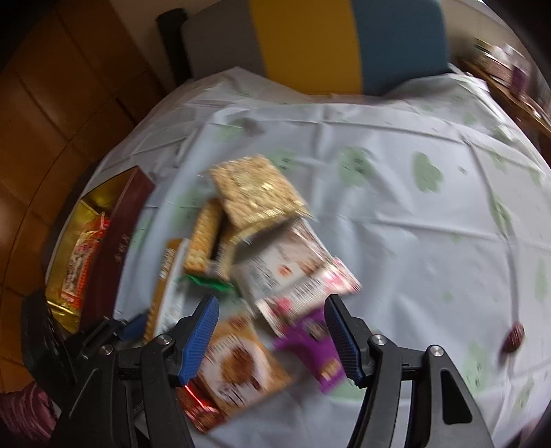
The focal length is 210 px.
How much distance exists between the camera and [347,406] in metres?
0.123

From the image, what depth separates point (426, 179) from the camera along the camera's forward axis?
0.642ft

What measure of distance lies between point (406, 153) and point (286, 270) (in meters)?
0.220

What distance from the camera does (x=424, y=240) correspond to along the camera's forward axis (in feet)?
0.554

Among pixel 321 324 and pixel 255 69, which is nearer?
pixel 321 324

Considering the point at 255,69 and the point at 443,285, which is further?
the point at 255,69

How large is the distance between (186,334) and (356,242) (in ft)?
0.549

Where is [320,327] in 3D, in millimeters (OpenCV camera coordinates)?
(36, 62, 138)

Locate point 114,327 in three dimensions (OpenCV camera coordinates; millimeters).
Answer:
(-164, 91, 164)

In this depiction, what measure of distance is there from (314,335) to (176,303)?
147mm

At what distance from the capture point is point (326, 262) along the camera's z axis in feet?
0.590

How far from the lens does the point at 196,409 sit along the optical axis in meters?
0.133

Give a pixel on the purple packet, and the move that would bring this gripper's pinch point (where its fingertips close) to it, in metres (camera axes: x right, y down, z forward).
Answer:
(315,347), offset (0.029, 0.036, -0.001)

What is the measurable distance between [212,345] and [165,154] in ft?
1.209

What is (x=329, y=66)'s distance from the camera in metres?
0.567

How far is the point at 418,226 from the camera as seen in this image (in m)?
0.176

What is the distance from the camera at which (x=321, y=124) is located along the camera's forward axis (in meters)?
0.276

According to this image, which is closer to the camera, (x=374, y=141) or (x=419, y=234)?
(x=419, y=234)
